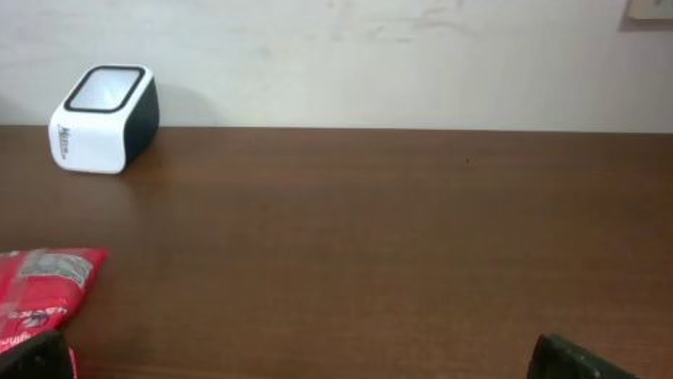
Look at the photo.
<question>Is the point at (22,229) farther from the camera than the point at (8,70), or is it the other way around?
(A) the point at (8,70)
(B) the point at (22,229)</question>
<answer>A</answer>
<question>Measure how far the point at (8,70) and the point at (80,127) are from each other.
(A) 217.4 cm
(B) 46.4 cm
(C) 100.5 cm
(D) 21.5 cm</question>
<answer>D</answer>
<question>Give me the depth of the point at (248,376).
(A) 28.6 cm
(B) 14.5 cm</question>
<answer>A</answer>
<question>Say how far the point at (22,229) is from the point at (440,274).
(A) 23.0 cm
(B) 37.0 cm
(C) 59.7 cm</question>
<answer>B</answer>
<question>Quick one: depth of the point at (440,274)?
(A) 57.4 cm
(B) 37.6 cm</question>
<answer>B</answer>
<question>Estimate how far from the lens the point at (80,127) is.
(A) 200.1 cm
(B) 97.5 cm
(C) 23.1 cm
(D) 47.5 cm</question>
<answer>D</answer>
